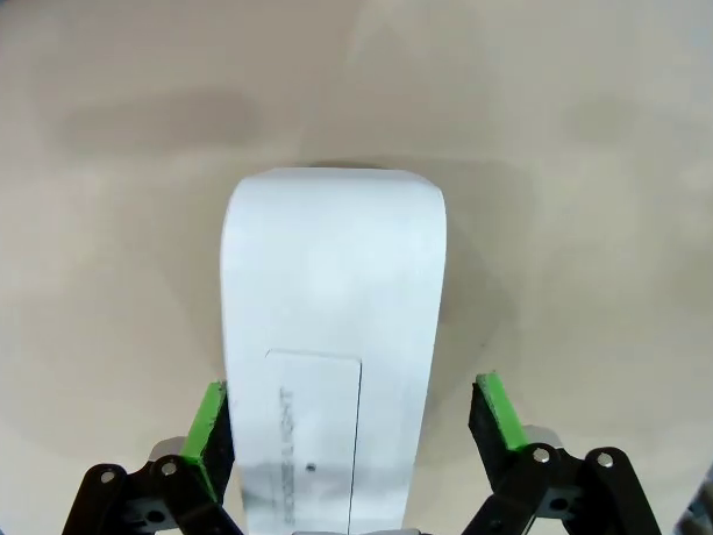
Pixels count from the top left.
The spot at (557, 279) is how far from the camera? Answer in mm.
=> 162 millimeters
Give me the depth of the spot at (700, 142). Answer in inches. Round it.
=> 6 inches
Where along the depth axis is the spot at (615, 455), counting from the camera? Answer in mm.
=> 87 millimeters
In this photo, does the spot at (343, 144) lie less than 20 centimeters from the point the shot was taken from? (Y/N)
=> Y
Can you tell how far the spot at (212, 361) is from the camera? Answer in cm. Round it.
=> 17 centimeters
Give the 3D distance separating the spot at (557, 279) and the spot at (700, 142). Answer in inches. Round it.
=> 4 inches
